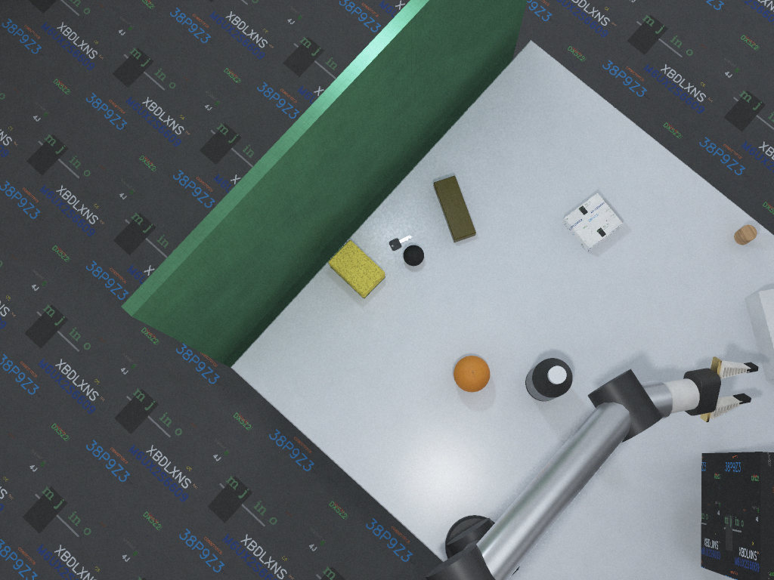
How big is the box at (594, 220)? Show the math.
Real size: about 8.7 cm
Edges: (574, 236), (610, 208)
Size in the image = sqrt((610 - 574)^2 + (236 - 208)^2) = 46 px
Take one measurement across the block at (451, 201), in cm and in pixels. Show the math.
Real size: about 12.3 cm
Edges: (443, 179), (465, 239)
Size in the image = sqrt((465 - 443)^2 + (239 - 179)^2) = 64 px
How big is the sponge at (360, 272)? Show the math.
Real size: about 9.7 cm
Edges: (339, 251), (375, 287)
Size in the image = sqrt((375 - 339)^2 + (287 - 251)^2) = 51 px
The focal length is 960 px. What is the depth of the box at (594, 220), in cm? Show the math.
Depth = focal length * real size / size in the image = 960 * 8.7 / 46 = 181.6 cm
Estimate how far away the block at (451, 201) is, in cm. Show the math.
Depth = focal length * real size / size in the image = 960 * 12.3 / 64 = 184.5 cm
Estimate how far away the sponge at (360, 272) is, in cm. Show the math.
Depth = focal length * real size / size in the image = 960 * 9.7 / 51 = 182.6 cm
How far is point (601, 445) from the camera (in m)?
1.451
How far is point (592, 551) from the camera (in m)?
1.720
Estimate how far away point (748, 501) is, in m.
1.489
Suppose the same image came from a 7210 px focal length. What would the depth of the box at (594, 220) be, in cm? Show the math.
Depth = focal length * real size / size in the image = 7210 * 8.7 / 46 = 1363.6 cm
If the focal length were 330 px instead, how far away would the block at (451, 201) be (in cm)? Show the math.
Depth = focal length * real size / size in the image = 330 * 12.3 / 64 = 63.4 cm
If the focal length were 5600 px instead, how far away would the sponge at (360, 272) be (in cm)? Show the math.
Depth = focal length * real size / size in the image = 5600 * 9.7 / 51 = 1065.1 cm
